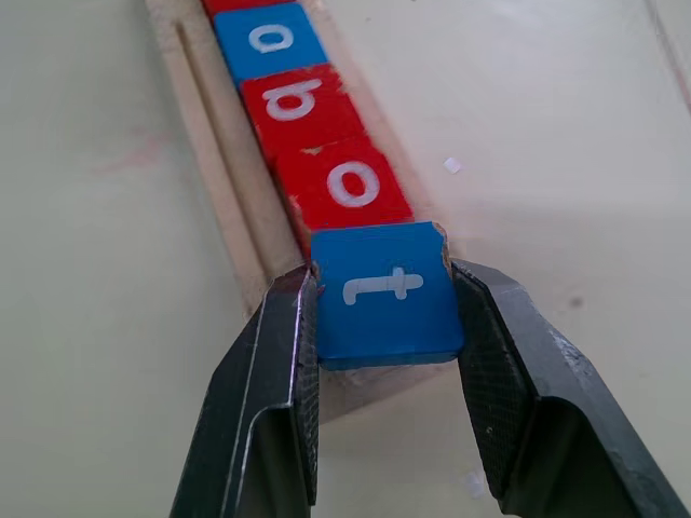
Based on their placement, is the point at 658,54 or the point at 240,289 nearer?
the point at 240,289

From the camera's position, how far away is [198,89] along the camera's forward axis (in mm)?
136

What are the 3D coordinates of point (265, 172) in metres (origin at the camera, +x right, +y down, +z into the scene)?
(-0.022, -0.025, 0.124)

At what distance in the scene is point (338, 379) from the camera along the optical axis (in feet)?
0.345

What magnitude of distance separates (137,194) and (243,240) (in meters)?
0.035

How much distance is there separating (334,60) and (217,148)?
0.057 m

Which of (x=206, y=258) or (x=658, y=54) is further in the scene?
(x=658, y=54)

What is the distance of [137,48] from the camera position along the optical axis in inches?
5.69

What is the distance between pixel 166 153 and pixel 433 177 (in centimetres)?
8.4

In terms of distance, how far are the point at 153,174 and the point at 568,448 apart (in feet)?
0.395

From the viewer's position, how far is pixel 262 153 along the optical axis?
0.415 feet

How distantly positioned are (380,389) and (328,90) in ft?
0.293

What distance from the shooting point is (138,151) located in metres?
0.128

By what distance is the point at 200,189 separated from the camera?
124 mm

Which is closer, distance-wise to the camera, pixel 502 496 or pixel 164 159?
pixel 502 496

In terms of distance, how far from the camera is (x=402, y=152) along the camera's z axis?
14.1 cm

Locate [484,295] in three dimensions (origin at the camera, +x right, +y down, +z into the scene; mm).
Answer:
(26, 7, 77)

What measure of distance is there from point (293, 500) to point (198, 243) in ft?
0.239

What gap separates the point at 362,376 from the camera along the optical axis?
10.6 centimetres

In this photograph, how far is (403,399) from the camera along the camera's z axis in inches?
4.06

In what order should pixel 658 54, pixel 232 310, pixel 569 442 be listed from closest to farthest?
pixel 569 442 → pixel 232 310 → pixel 658 54

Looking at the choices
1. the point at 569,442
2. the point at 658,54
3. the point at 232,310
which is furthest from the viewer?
the point at 658,54

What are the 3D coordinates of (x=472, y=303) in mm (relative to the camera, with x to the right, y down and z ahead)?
(25, 9, 80)
